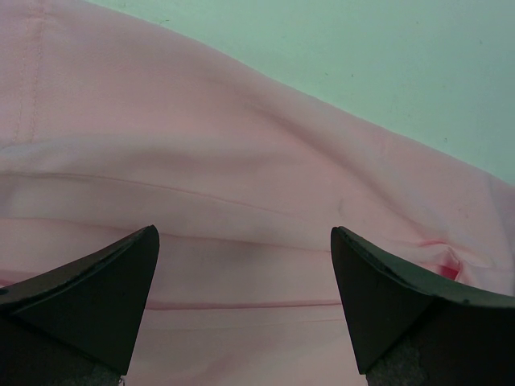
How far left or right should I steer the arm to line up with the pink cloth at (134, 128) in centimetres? 7.0 cm left
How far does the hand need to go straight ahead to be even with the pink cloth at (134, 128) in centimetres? 7.1 cm
